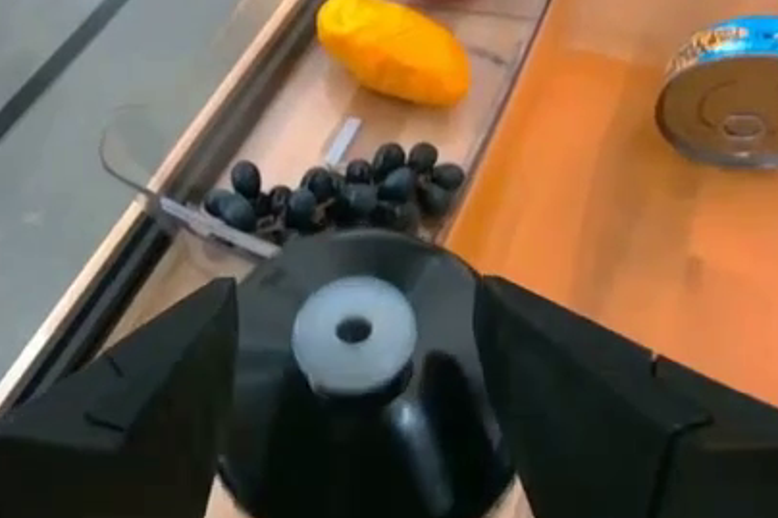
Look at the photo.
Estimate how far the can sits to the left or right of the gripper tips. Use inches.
right: 9.0

